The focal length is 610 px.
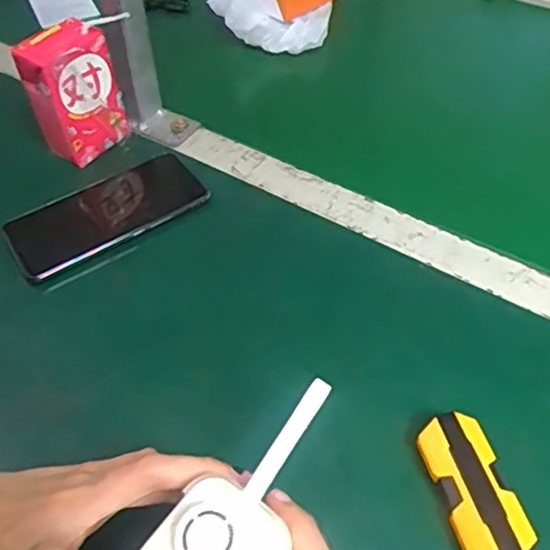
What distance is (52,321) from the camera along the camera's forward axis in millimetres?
442

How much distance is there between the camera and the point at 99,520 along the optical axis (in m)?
0.28

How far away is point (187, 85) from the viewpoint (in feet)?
2.25

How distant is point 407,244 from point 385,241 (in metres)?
0.02

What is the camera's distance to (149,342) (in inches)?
16.79

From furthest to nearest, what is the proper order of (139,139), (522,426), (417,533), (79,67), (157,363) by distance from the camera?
(139,139)
(79,67)
(157,363)
(522,426)
(417,533)

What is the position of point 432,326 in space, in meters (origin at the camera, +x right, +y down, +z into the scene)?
(0.109, 0.035, 0.423)

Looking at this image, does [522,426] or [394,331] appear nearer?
[522,426]

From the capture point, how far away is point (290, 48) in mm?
656

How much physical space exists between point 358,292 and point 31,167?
0.35 m

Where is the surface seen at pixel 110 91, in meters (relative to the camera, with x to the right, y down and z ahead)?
(-0.145, -0.162, 0.530)

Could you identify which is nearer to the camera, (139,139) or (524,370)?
(524,370)

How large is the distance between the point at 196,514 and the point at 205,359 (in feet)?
0.55

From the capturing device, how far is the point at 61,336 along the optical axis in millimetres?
432

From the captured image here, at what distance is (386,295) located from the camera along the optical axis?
44.3cm

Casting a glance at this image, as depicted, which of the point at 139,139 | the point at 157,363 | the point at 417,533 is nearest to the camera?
the point at 417,533

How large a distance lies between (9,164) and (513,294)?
1.591ft

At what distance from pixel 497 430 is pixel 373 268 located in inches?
5.75

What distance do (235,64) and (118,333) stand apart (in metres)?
0.41

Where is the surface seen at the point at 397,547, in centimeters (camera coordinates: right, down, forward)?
(6.5, 14.4, 33.2)

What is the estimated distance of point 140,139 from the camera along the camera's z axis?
561 millimetres

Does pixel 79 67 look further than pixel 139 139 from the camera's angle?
No

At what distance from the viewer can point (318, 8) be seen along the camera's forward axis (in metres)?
0.72
